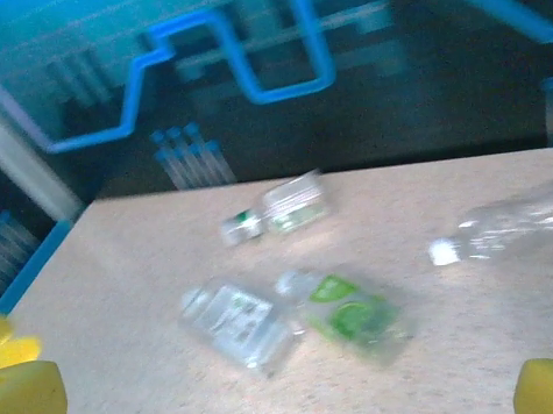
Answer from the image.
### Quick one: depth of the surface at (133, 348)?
62.9cm

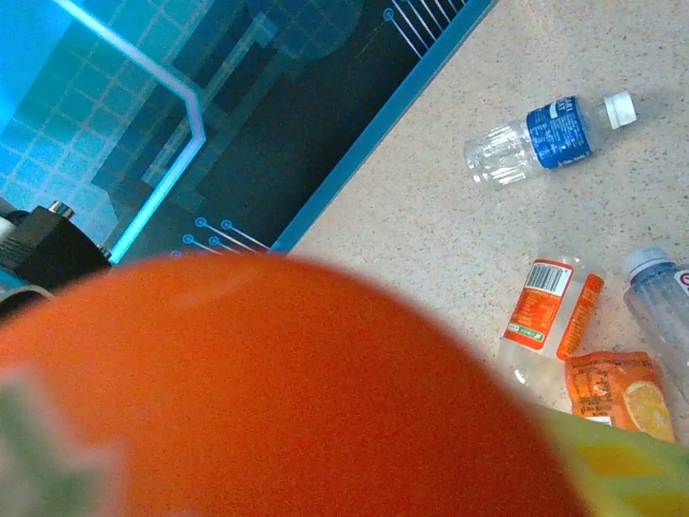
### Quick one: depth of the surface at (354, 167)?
70.8cm

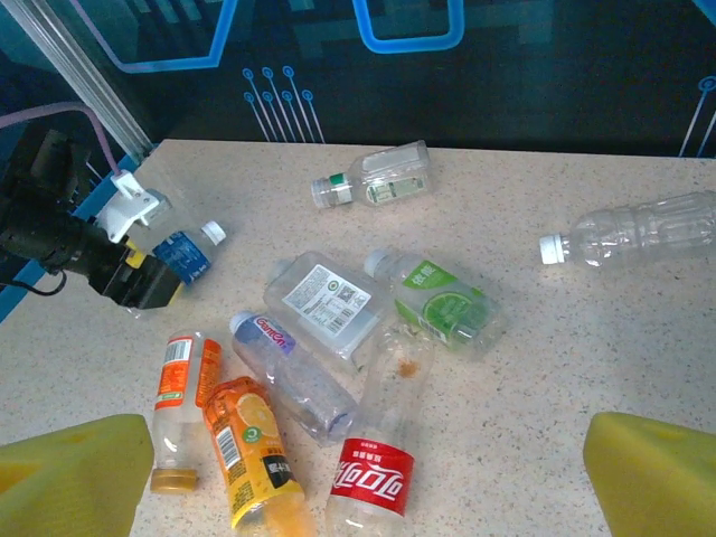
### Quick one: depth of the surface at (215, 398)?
41.2cm

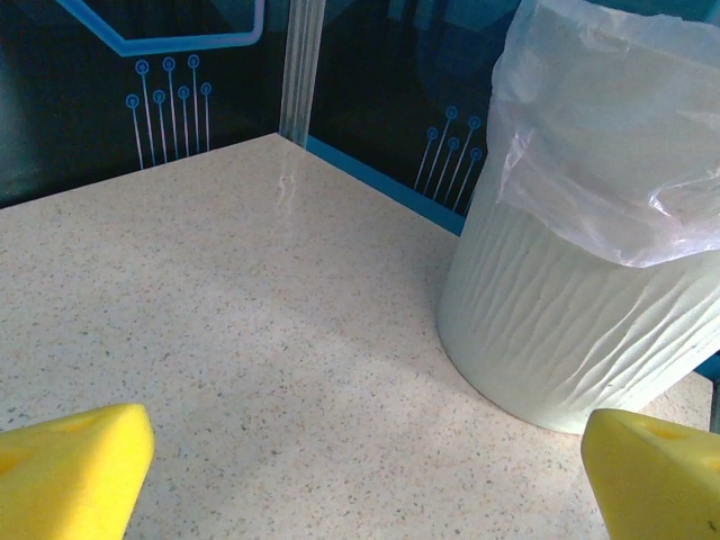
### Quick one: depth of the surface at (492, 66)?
55.6cm

